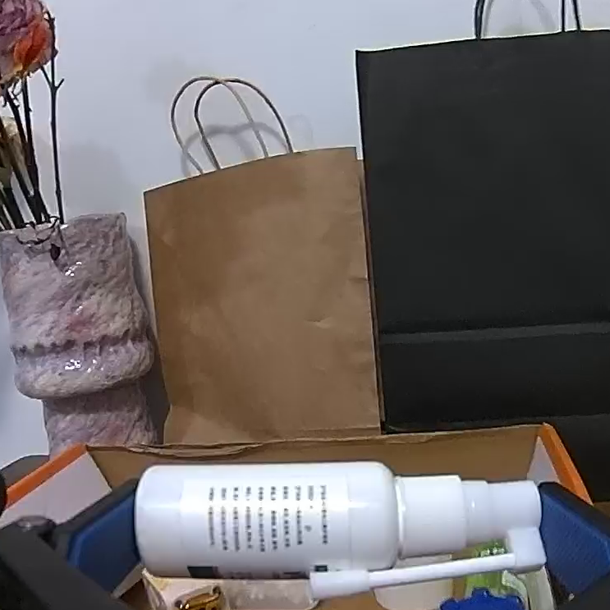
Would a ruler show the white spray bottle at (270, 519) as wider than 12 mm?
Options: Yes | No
Yes
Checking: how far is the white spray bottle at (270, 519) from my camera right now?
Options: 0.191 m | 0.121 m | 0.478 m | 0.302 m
0.121 m
